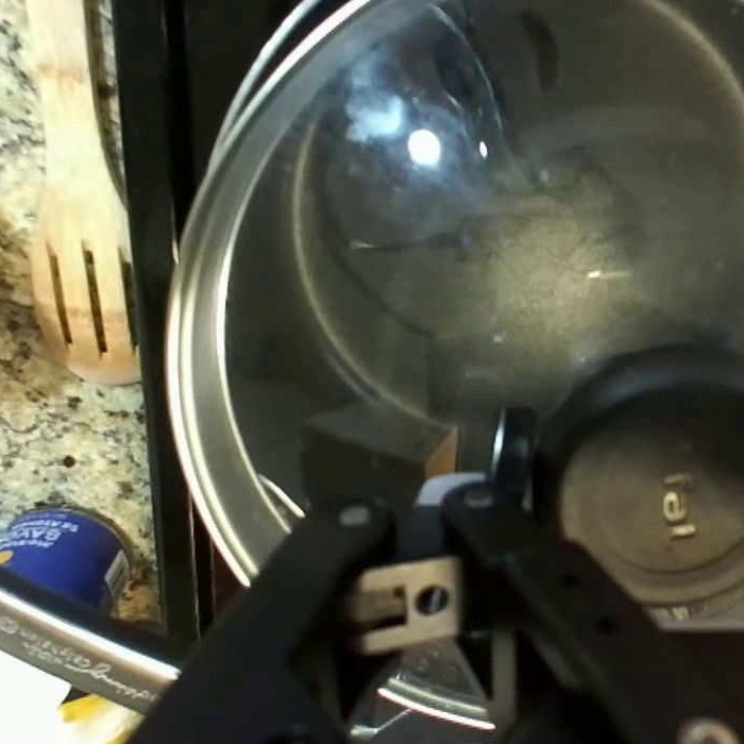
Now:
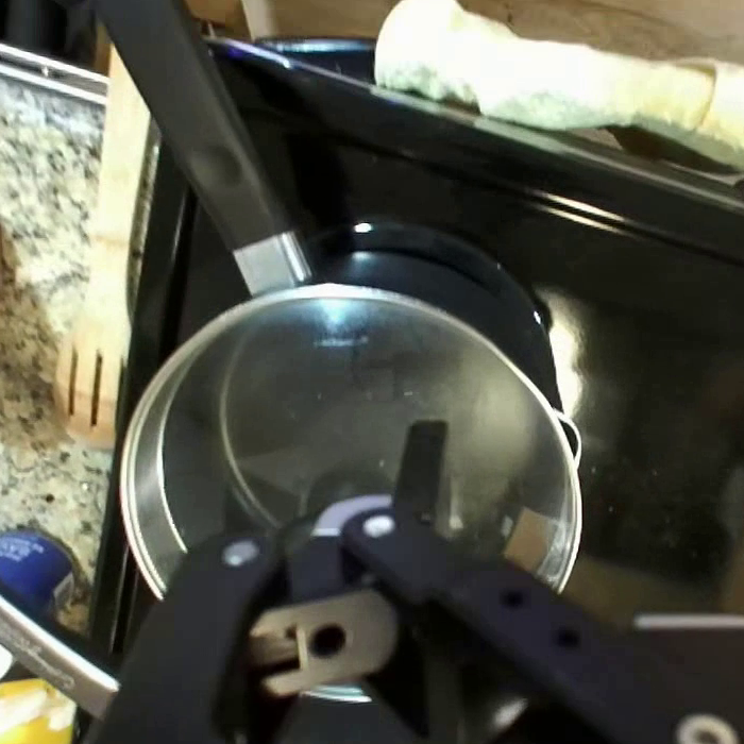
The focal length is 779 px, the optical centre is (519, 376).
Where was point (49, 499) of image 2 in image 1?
[68, 462]
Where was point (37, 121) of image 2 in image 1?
out of view
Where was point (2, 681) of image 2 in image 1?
[65, 703]
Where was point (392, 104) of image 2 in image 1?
out of view
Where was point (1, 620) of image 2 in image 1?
[36, 636]
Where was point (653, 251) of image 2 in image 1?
out of view
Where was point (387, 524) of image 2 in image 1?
on the gripper
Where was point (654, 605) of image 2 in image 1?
out of view
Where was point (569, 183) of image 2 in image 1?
out of view
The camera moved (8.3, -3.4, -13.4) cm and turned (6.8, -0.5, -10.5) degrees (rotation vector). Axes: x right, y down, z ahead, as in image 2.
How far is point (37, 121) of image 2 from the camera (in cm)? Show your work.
Same point in image 1: out of view, so can't triangulate
Depth by eye: about 44.5 cm
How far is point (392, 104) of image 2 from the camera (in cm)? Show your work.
Same point in image 1: out of view, so can't triangulate
Depth by eye: about 39.6 cm
